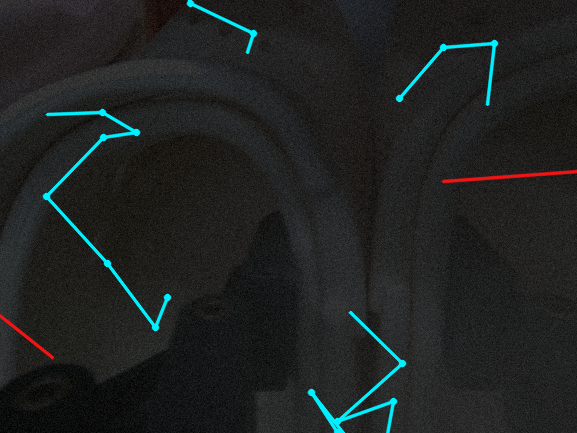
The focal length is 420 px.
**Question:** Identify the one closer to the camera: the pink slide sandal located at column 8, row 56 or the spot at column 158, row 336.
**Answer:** The spot at column 158, row 336.

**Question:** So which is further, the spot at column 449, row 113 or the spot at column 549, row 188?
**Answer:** The spot at column 549, row 188.

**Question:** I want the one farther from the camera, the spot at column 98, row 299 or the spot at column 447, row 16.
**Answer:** The spot at column 98, row 299.

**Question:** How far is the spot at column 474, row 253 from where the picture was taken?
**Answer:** About 0.079 metres.

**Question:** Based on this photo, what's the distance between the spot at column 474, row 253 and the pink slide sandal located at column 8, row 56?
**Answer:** About 0.301 metres.

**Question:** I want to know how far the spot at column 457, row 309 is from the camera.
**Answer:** About 0.076 metres.

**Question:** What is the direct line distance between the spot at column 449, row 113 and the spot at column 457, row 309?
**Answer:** About 0.036 metres.

